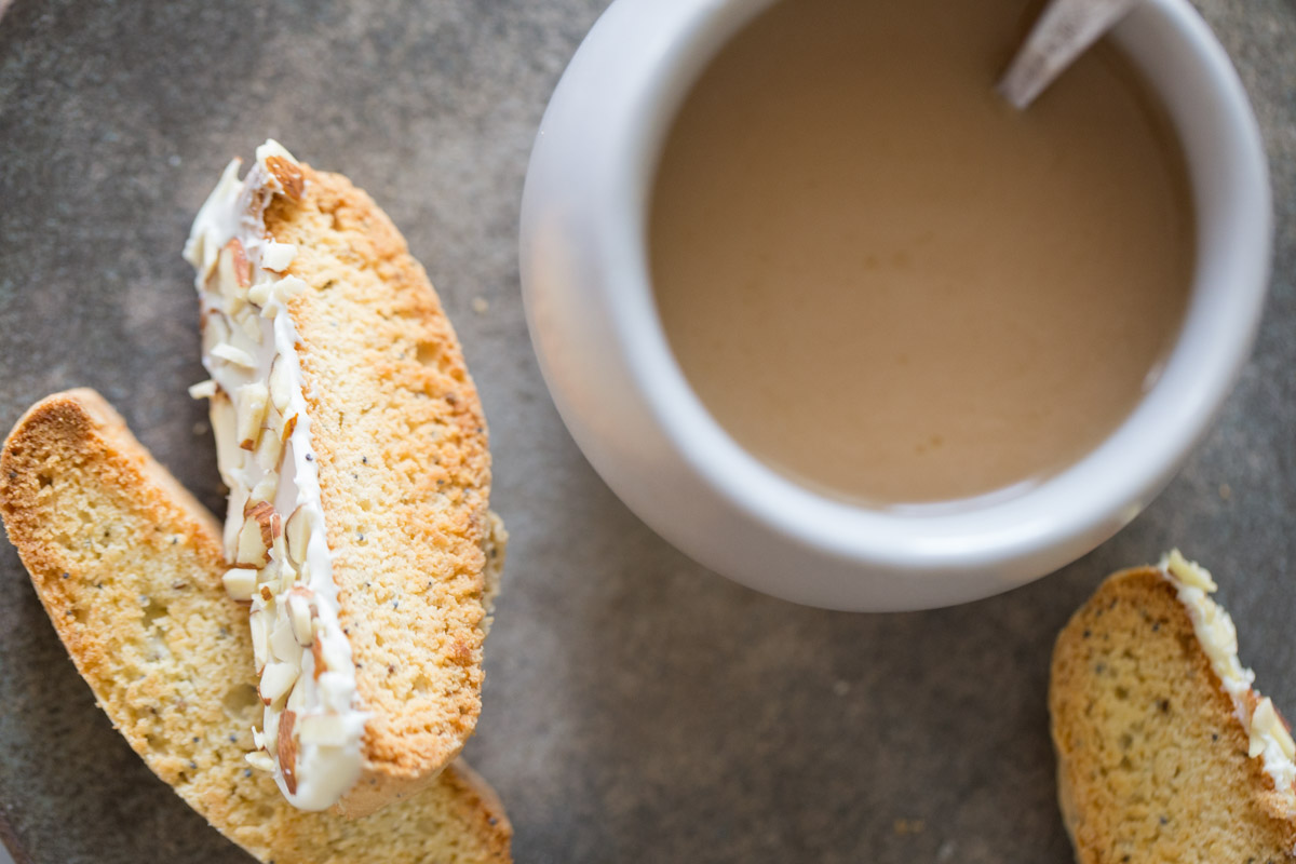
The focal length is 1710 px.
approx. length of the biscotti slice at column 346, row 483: 3.6 in
